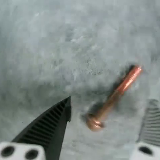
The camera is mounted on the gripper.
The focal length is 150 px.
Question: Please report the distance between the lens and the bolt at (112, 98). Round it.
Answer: It's roughly 15 centimetres from the lens.

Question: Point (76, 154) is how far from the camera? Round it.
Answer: Depth: 18 centimetres.

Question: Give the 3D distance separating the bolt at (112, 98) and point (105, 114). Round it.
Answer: Roughly 2 centimetres in a straight line.

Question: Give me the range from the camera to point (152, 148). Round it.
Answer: Roughly 7 centimetres.

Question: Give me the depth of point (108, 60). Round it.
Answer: I'd estimate 15 centimetres.

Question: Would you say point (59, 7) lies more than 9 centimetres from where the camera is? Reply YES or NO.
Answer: YES

